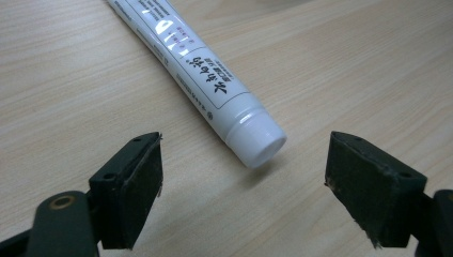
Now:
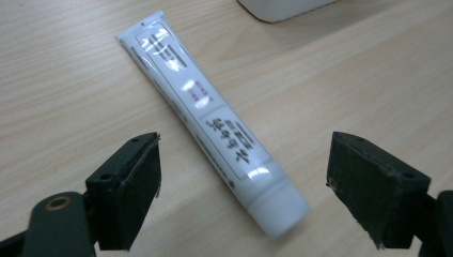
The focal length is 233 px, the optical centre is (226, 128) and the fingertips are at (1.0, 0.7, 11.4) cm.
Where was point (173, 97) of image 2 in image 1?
[155, 42]
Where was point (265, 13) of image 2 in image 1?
out of view
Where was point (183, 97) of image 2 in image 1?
[164, 41]
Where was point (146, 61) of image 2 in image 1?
[129, 12]
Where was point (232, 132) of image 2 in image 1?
[211, 67]
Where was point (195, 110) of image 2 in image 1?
[176, 51]
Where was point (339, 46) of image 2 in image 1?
[321, 10]
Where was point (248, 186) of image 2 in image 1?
[225, 114]
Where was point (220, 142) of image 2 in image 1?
[200, 78]
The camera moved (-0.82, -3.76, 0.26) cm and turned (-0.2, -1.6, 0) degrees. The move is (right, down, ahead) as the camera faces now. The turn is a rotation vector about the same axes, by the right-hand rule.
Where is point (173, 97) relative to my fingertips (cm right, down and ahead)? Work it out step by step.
In image 1: (155, 42)
Lens distortion: small
With the camera's turn undone = (155, 42) rotated by (0.2, 1.6, 0) degrees = (162, 42)
Disparity in y = 42 − 97 = -55 px
Pixels from centre = 42 − 128 = -86 px
Depth = (focal length × move down − pixels from centre × move ahead) ÷ disparity = (233 × (-3.76) − (-86) × 0.26) ÷ (-55) = (-876.08 − (-22.36)) ÷ (-55) = -853.72 ÷ (-55) = 15.5 cm
Right of the camera = (x − centre x) × depth ÷ focal length = (173 − 226) × 15.5 ÷ 233 = -3.5 cm
Down from the camera = (y − centre y) × depth ÷ focal length = (97 − 128) × 15.5 ÷ 233 = -2.1 cm
Offset = (right, down, depth) − fingertips = (-3.5, -2.1, 15.5) − (1.0, 0.7, 11.4) = (-4.5, -2.8, 4.1) cm
Would closing now pinch that exact spot? no
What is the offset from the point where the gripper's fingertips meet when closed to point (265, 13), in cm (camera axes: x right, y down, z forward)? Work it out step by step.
In image 1: out of view, so can't triangulate
Depth ≈ 22.5 cm
Right of the camera = (x − centre x) × depth ÷ focal length = (265 − 226) × 22.5 ÷ 233 = 3.8 cm
Down from the camera = (y − centre y) × depth ÷ focal length = (13 − 128) × 22.5 ÷ 233 = -11.1 cm
Offset = (right, down, depth) − fingertips = (3.8, -11.1, 22.5) − (1.0, 0.7, 11.4) = (2.8, -11.8, 11.1) cm
Would closing now pinch that exact spot? no
